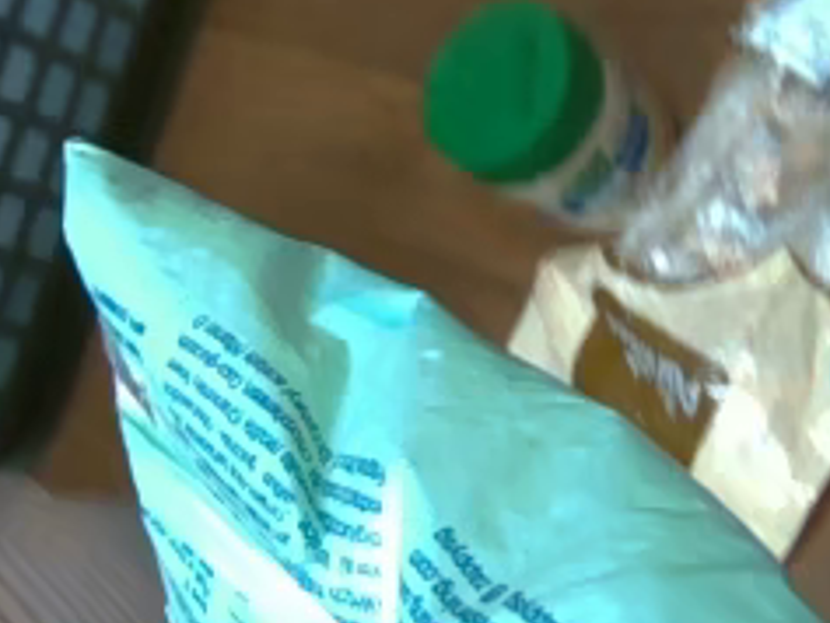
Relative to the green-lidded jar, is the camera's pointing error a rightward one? no
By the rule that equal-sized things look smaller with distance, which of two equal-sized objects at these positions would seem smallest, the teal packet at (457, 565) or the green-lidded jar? the green-lidded jar
